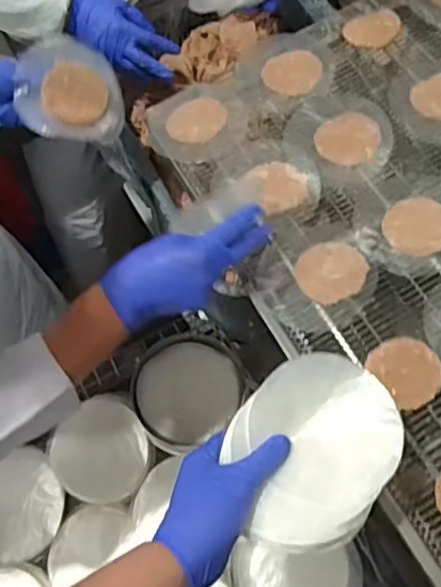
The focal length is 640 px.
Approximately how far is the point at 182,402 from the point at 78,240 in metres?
0.459

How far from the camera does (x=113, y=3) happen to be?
2.843 feet

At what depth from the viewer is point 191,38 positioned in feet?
3.434

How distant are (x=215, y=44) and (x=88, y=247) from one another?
1.417ft

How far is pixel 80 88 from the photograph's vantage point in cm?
75.7

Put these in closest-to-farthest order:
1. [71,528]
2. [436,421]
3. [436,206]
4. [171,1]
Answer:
[436,421], [436,206], [71,528], [171,1]

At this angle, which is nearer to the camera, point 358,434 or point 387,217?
point 358,434

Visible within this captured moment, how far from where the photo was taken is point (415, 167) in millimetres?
705

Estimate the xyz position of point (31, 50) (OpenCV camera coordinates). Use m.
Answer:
(-0.225, -0.290, 0.754)

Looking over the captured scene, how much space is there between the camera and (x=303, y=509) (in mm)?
497

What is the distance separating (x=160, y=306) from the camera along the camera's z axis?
0.604m

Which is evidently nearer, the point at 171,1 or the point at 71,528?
the point at 71,528

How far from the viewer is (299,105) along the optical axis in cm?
75.1

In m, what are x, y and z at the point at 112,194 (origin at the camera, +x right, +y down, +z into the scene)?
(-0.197, -0.182, 1.169)

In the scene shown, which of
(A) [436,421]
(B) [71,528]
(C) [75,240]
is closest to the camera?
(A) [436,421]

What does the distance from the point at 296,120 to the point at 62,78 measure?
283 mm

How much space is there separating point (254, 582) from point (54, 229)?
71.5cm

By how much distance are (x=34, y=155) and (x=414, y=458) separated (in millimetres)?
798

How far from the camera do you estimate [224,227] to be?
0.613 m

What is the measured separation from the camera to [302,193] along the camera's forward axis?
704 millimetres

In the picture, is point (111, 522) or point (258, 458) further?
point (111, 522)

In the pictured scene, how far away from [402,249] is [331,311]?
10.2 cm

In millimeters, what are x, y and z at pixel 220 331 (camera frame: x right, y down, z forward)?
(0, 53, 912)
